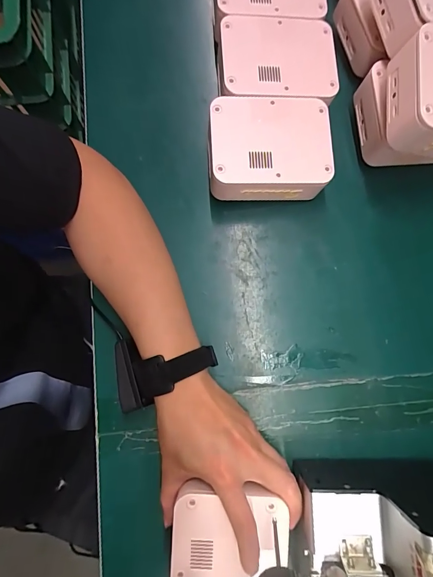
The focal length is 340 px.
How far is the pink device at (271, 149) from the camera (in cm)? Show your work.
Edges: (208, 151), (333, 151)
Real size ≈ 13.9 cm
Apparent size = 333 − 208 = 125 px
Distance from the camera = focal length × real size / apparent size = 340 × 13.9 / 125 = 37.8 cm
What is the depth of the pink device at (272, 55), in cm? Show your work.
Edges: (218, 58), (336, 58)
Real size ≈ 13.6 cm
Apparent size = 336 − 218 = 118 px
Distance from the camera = focal length × real size / apparent size = 340 × 13.6 / 118 = 39.2 cm
